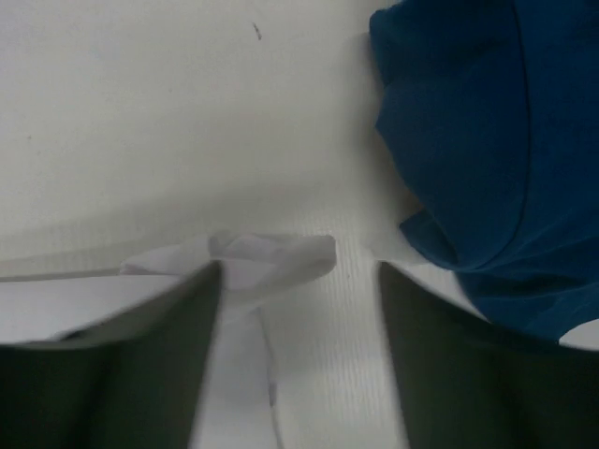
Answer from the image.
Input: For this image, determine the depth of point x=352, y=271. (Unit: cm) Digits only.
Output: 24.7
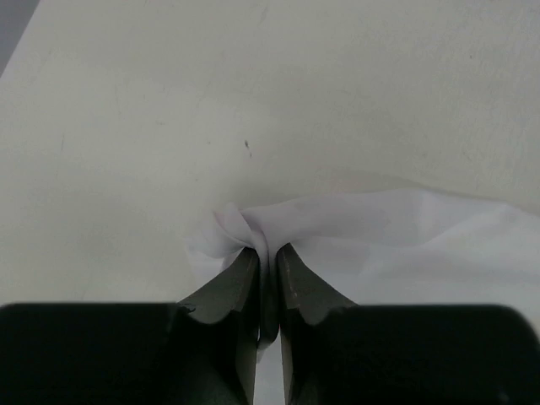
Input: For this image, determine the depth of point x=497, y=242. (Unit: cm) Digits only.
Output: 21.5
